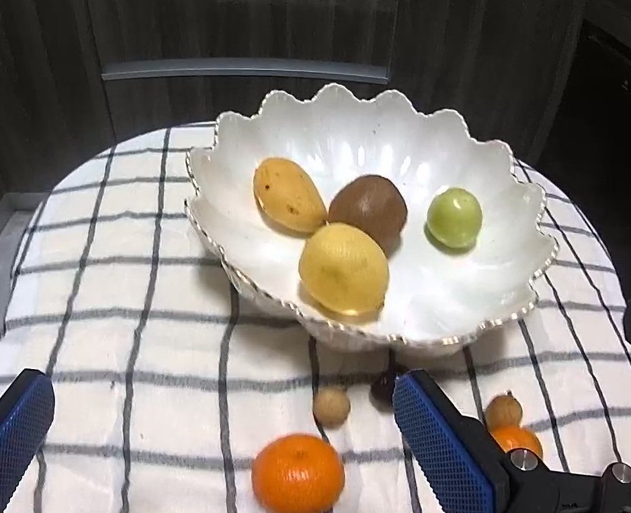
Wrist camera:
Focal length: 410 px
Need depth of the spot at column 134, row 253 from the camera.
30.9 cm
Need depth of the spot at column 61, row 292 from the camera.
27.3 cm
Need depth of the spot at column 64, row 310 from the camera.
26.2 cm
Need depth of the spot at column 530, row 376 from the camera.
27.4 cm
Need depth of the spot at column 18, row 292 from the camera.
26.6 cm
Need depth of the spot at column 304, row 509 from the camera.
17.6 cm
